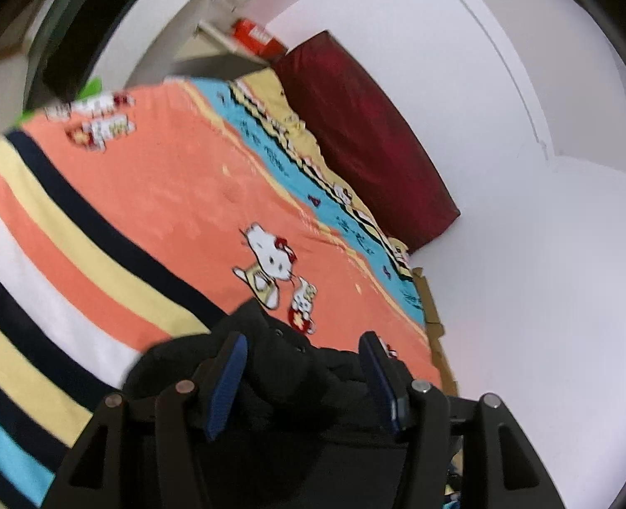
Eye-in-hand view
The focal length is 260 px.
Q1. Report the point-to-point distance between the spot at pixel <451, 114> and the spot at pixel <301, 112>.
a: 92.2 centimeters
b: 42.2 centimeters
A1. a

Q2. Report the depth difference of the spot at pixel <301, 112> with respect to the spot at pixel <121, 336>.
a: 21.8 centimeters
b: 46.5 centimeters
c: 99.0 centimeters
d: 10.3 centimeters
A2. c

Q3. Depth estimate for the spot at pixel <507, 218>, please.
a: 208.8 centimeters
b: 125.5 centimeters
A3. b

